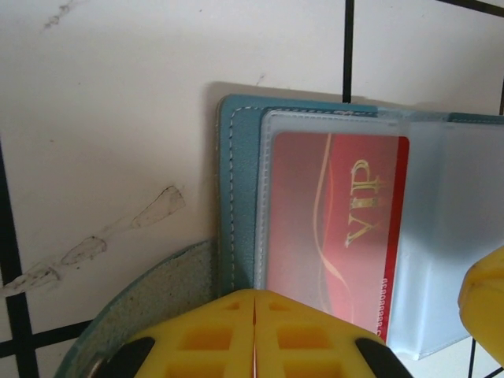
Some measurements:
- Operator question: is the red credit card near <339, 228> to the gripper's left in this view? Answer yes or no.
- No
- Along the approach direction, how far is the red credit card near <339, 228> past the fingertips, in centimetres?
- Around 1.7 cm
